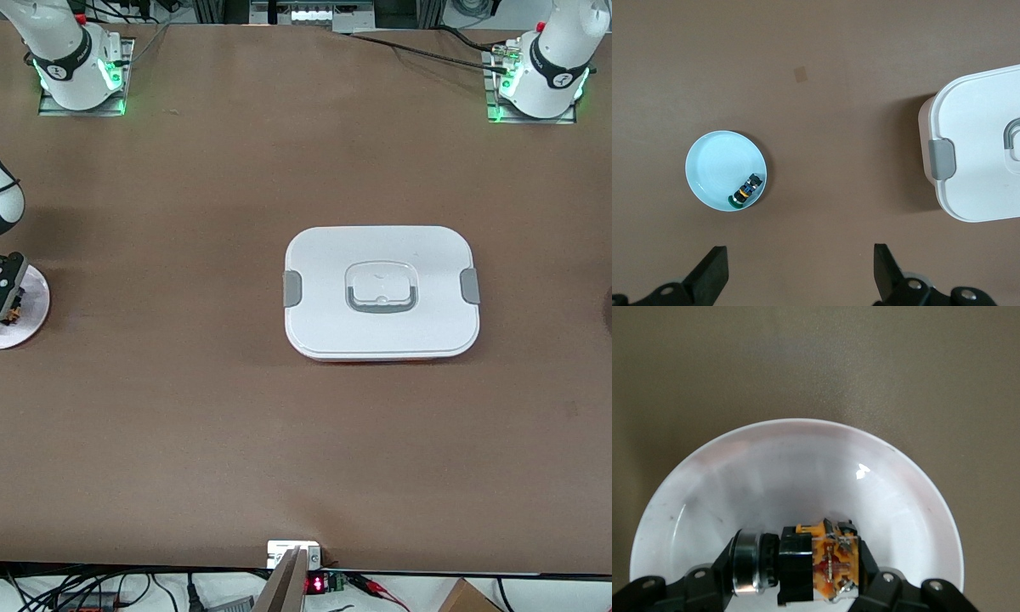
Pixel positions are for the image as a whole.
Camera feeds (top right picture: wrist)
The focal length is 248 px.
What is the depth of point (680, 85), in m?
0.543
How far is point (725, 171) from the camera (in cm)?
57.0
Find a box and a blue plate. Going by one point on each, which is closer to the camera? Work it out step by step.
Box: at (981, 146), depth ≈ 38.0 cm
Blue plate: at (717, 163), depth ≈ 56.7 cm
Depths: 38.0 < 56.7
Closer to the camera: box
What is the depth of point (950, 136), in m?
0.380
